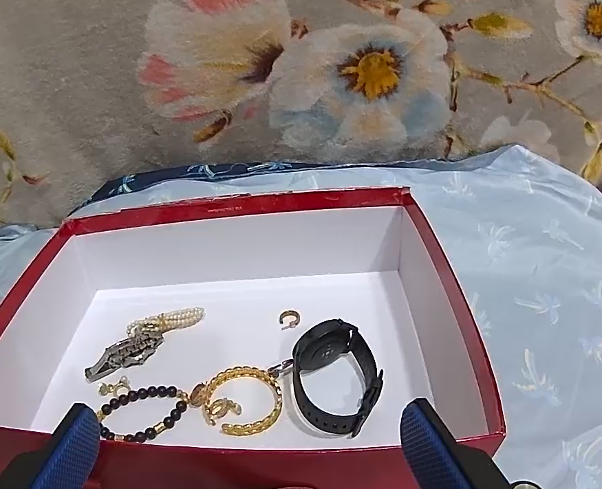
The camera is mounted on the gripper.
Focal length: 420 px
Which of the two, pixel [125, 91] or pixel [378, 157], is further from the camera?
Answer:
pixel [378, 157]
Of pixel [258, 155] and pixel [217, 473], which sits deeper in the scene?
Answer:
pixel [258, 155]
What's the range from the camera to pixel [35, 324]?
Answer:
30.8 cm
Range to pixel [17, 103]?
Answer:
42.9 cm
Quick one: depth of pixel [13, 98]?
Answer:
42.3 cm
